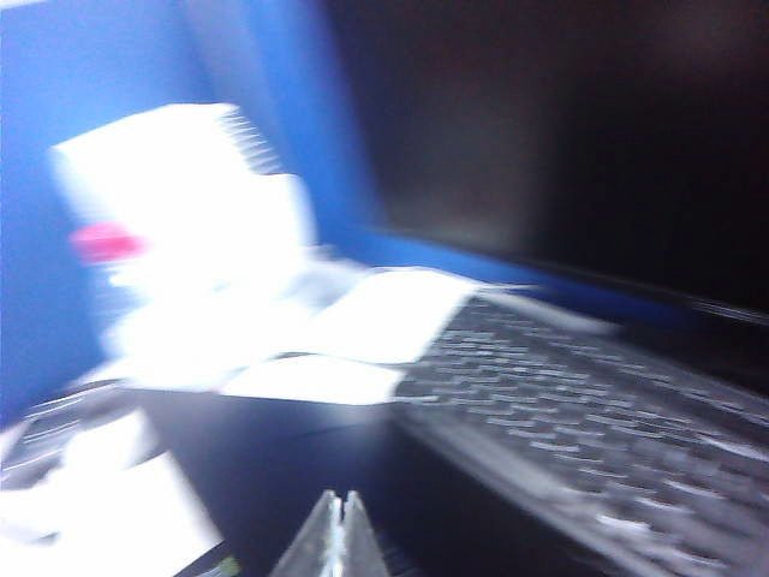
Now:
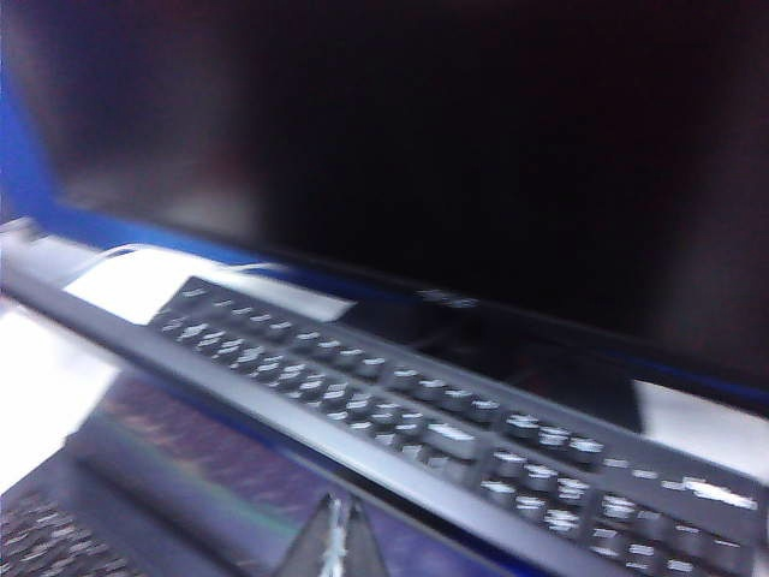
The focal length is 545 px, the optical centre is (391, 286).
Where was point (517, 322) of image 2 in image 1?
out of view
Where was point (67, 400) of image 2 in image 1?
[376, 384]
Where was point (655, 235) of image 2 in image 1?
out of view
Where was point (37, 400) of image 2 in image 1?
[354, 382]
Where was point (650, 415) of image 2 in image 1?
out of view
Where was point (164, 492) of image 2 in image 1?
[460, 465]
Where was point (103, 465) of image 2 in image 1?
[410, 437]
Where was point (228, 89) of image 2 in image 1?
[545, 129]
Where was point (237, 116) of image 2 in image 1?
[549, 150]
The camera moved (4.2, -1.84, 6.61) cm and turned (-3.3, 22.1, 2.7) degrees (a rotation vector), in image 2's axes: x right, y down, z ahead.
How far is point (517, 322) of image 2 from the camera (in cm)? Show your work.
Match in image 1: out of view, so can't triangulate
Estimated depth ≈ 30.5 cm
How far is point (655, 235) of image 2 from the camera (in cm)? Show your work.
Match in image 1: out of view, so can't triangulate
Estimated depth ≈ 24.2 cm
